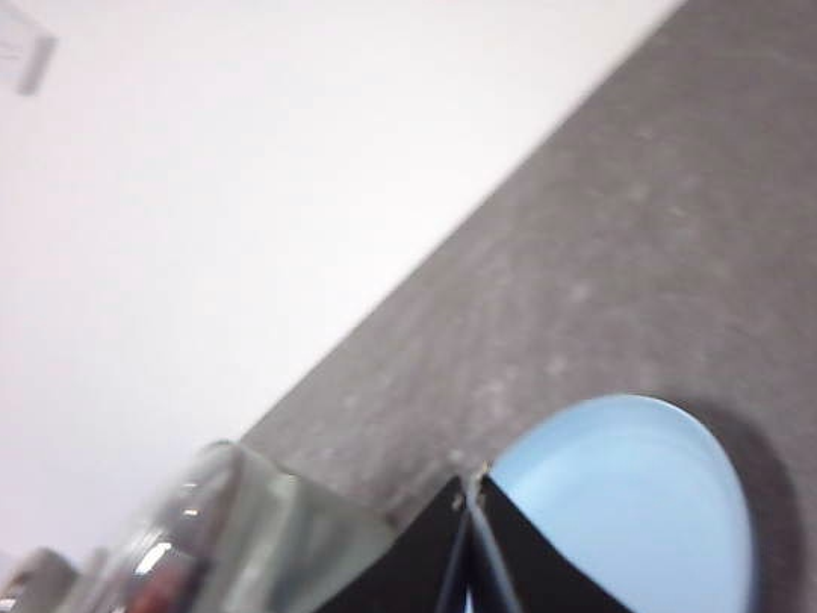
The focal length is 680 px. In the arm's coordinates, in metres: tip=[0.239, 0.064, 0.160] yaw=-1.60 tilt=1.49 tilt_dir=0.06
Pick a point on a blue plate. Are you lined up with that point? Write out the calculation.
Blue plate: at (640, 509)
Going straight down, the gripper lands: below the picture
Offset right in the picture ≈ -0.031 m
Offset up in the picture ≈ 0.139 m
Picture right, in the arm's axes = (cos(yaw), sin(yaw)) = (cos(-1.60), sin(-1.60)) = (-0.029, -1.000)
Picture up, in the arm's axes = (-sin(yaw), cos(yaw)) = (1.000, -0.029)
Move = offset right · picture right + offset up · picture up = -0.031 · (-0.029, -1.000) + 0.139 · (1.000, -0.029) = (0.140, 0.027) m
Target = tip + move = (0.239, 0.064) + (0.140, 0.027) = (0.379, 0.091) m
Distance to move = √(0.140² + 0.027²) = 0.143 m
Lined up (within 0.02 m)? 0.143 ≥ 0.02, so no
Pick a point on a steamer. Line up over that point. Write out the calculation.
Steamer: at (232, 553)
Going straight down, the gripper lands: below the picture
Offset right in the picture ≈ -0.183 m
Offset up in the picture ≈ 0.137 m
Picture right, in the arm's axes = (cos(yaw), sin(yaw)) = (cos(-1.60), sin(-1.60)) = (-0.029, -1.000)
Picture up, in the arm's axes = (-sin(yaw), cos(yaw)) = (1.000, -0.029)
Move = offset right · picture right + offset up · picture up = -0.183 · (-0.029, -1.000) + 0.137 · (1.000, -0.029) = (0.142, 0.179) m
Target = tip + move = (0.239, 0.064) + (0.142, 0.179) = (0.381, 0.243) m
Distance to move = √(0.142² + 0.179²) = 0.228 m
Lined up before the move (within 0.02 m)? 0.228 ≥ 0.02, so no
